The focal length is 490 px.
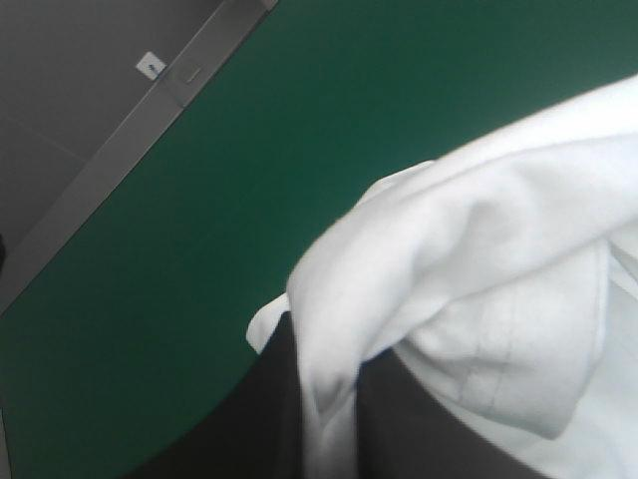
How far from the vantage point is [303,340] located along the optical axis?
9.9cm

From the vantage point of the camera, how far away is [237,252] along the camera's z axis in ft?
1.416

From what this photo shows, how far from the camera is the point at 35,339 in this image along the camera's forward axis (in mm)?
526

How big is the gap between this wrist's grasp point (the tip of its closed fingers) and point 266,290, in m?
0.279

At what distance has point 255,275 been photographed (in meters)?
0.410

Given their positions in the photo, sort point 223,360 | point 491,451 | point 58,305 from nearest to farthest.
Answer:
1. point 491,451
2. point 223,360
3. point 58,305

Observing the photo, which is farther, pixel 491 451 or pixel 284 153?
pixel 284 153

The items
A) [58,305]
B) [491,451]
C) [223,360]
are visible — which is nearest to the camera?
[491,451]

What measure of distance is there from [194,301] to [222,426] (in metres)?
0.374

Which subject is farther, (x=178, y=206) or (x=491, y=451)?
(x=178, y=206)

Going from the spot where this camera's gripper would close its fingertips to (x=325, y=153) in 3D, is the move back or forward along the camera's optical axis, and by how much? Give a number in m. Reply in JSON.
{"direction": "forward", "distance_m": 0.308}

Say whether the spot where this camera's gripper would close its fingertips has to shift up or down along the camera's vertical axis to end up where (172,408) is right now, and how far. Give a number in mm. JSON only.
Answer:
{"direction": "down", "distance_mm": 120}

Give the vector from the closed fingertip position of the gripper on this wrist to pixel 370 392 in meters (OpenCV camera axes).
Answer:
(0.007, -0.003, -0.040)

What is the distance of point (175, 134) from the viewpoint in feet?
1.843

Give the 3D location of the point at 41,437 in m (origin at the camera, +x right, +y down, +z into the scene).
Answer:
(-0.254, 0.203, 0.457)

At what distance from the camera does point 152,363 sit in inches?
16.71

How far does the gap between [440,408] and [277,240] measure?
341 millimetres

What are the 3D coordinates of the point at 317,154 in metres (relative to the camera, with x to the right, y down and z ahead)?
(0.000, -0.055, 0.434)

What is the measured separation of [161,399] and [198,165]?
9.12 inches

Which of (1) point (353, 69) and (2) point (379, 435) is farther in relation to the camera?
(1) point (353, 69)

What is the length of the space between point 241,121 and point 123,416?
0.294 m

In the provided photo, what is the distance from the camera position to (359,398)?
83mm

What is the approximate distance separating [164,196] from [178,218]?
42mm

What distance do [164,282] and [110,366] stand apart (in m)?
0.088

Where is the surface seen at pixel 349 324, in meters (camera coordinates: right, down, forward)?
(0.006, 0.021, 0.094)

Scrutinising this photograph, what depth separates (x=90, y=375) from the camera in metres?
0.458

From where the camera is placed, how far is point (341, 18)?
497 millimetres
